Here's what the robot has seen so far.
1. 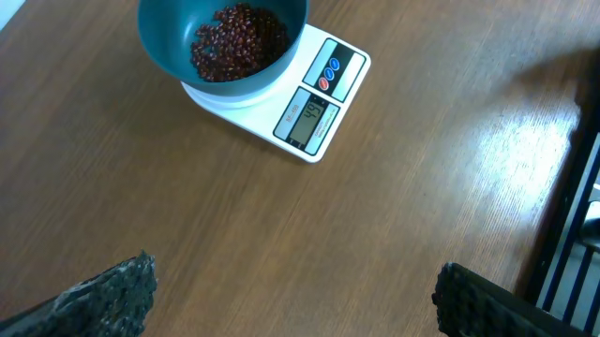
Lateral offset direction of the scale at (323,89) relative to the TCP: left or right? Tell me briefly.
Confirmed: right.
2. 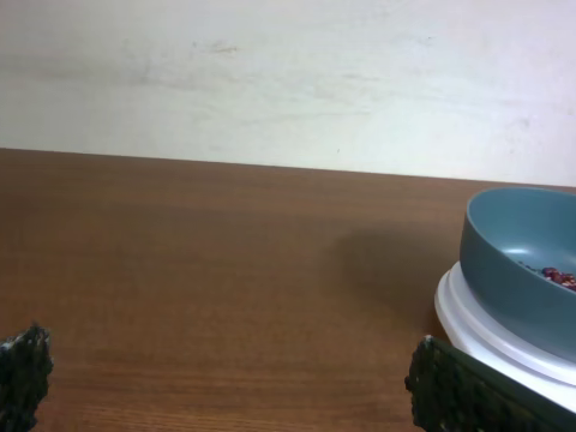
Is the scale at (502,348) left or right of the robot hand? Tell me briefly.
From what I can see, right.
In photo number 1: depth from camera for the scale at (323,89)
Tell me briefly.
About 36.1 centimetres.
